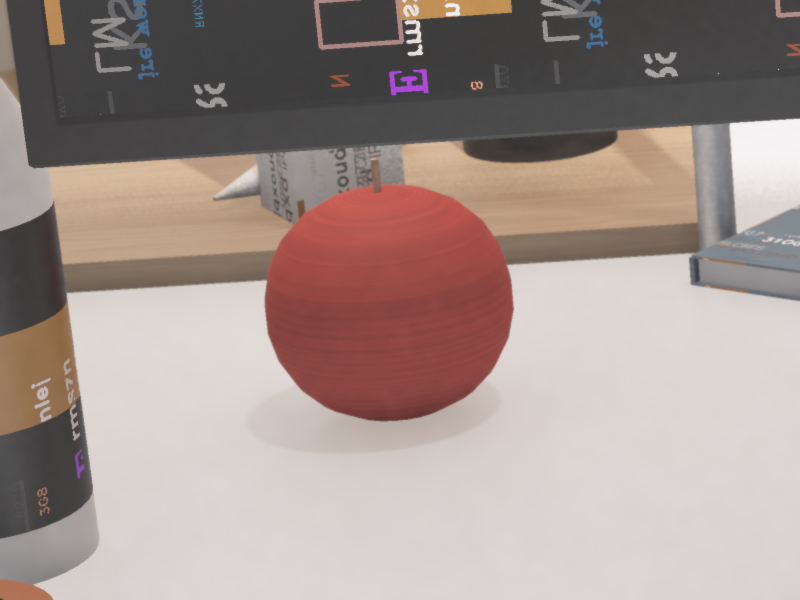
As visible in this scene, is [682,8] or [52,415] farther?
[52,415]

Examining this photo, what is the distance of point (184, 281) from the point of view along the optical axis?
40.61 inches

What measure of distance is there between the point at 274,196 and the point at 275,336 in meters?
0.214

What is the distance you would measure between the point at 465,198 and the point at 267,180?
74 millimetres

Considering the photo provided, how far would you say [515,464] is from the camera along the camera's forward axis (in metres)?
0.827

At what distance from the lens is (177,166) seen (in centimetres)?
115.5

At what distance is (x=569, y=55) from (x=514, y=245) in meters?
0.372

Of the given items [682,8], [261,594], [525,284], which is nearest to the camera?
[682,8]

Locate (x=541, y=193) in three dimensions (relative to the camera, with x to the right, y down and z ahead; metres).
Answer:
(0.052, -0.039, 1.063)

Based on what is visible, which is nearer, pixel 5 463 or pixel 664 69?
pixel 664 69

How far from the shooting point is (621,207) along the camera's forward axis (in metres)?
1.034

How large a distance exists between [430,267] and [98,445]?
0.120 metres

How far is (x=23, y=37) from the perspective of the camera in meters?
0.660

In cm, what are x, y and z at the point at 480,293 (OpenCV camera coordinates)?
(2.4, -0.2, 84.5)

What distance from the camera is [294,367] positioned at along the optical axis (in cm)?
85.6

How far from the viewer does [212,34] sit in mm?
654

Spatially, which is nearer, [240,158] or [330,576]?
[330,576]

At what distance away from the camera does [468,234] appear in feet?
2.790

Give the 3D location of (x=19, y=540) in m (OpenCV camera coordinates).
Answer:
(-0.101, 0.064, 0.770)

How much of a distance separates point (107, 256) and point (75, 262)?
0.012 m

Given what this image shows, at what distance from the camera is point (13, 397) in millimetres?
760

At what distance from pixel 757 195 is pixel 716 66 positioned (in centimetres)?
43.5

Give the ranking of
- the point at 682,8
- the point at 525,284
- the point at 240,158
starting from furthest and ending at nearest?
the point at 240,158 → the point at 525,284 → the point at 682,8
